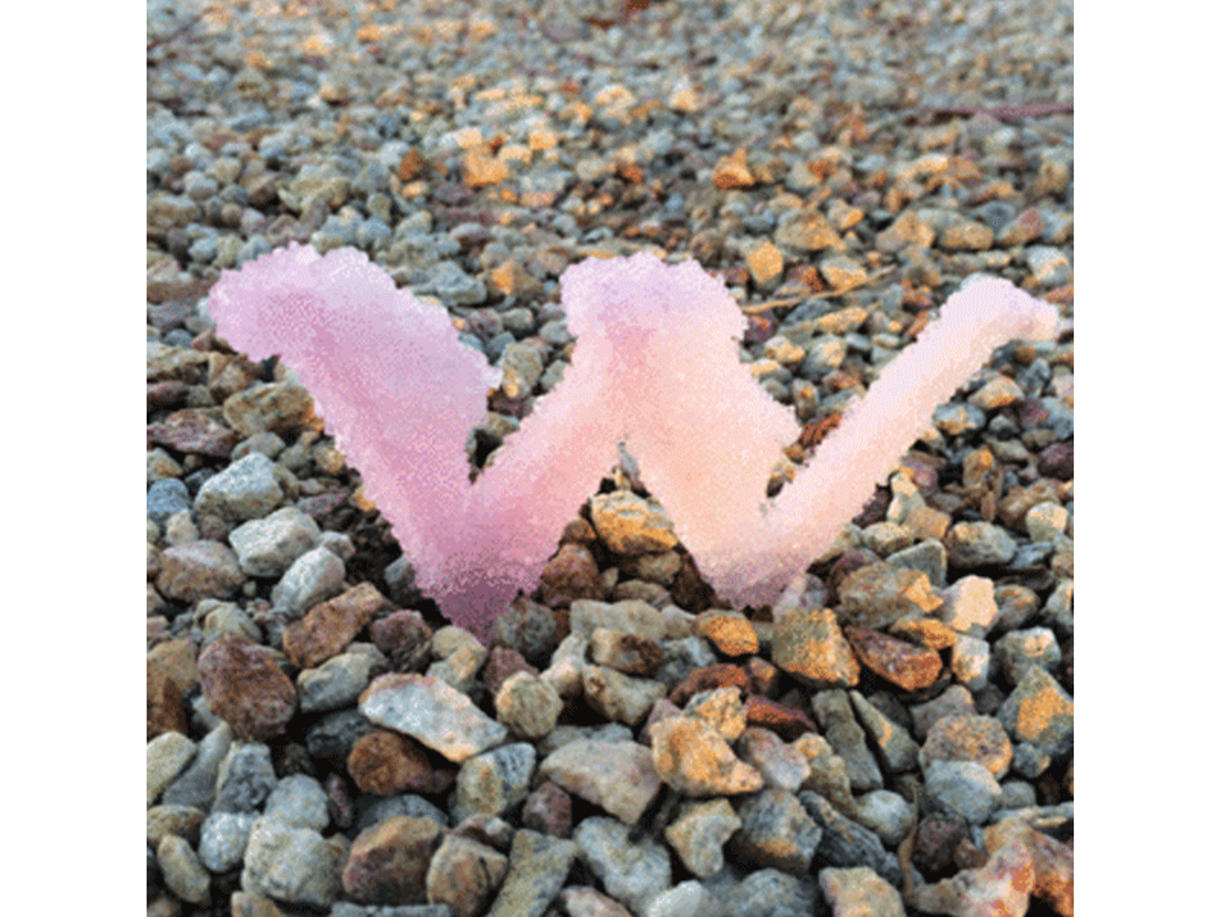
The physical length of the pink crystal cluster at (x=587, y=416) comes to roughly 11.3 centimetres.
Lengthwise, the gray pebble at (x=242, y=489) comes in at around 1.3 centimetres.
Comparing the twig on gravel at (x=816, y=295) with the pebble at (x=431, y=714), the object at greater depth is the twig on gravel.
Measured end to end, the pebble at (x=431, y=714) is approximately 1.8 centimetres.
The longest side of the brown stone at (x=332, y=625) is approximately 1.5 centimetres.
